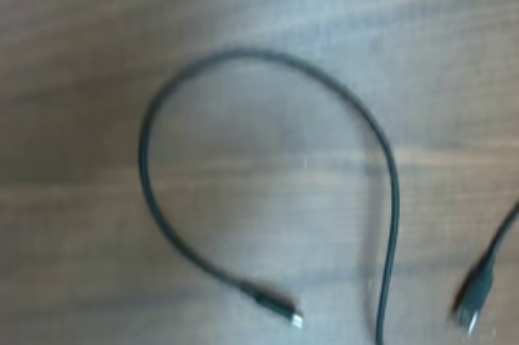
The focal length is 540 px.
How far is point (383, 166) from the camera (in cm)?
31.9
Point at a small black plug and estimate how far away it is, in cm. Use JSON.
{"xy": [471, 297], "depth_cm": 34.9}
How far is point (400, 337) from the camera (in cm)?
35.4
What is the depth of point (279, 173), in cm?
30.8
